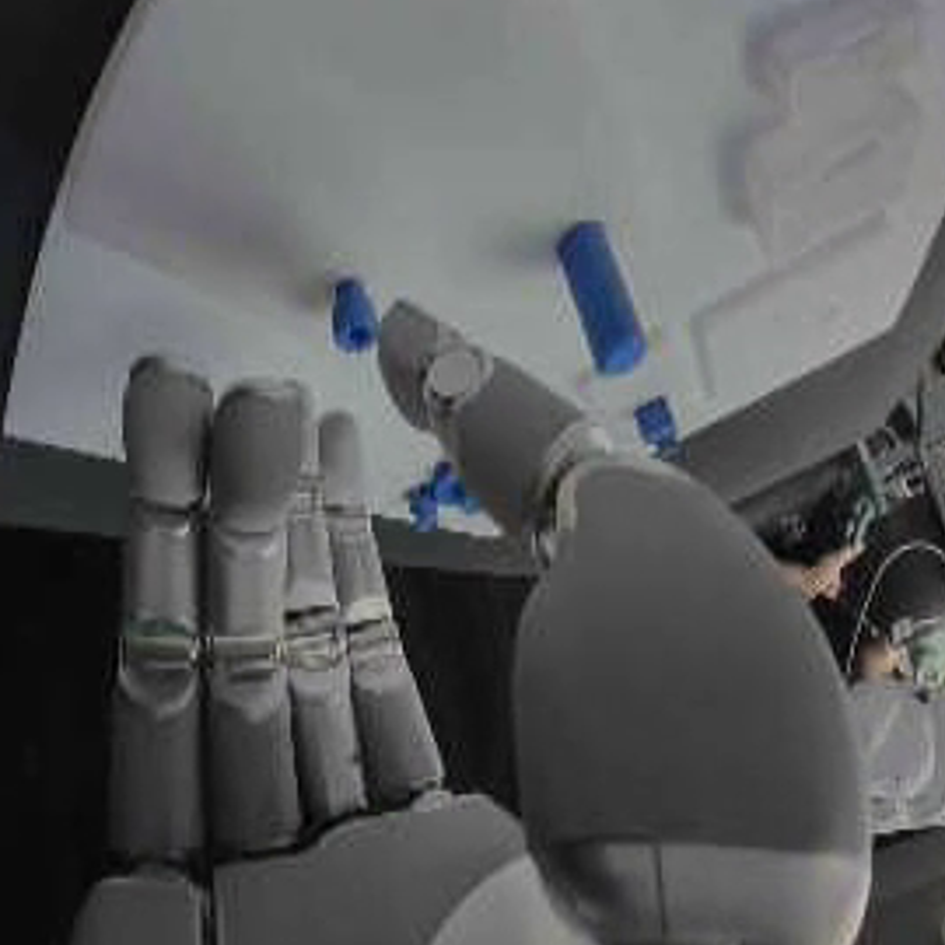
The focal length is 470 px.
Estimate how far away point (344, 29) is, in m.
0.080
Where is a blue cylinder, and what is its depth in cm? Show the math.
Pixel: (589, 267)
Edges: (577, 225), (625, 367)
Span in the image = sqrt((625 - 577)^2 + (367 - 225)^2) = 150 px
True span ≈ 4.3 cm
Distance = focal length * true span / span in the image = 470 * 4.3 / 150 = 13.5 cm
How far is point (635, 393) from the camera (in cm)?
25.8
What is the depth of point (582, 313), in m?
0.134
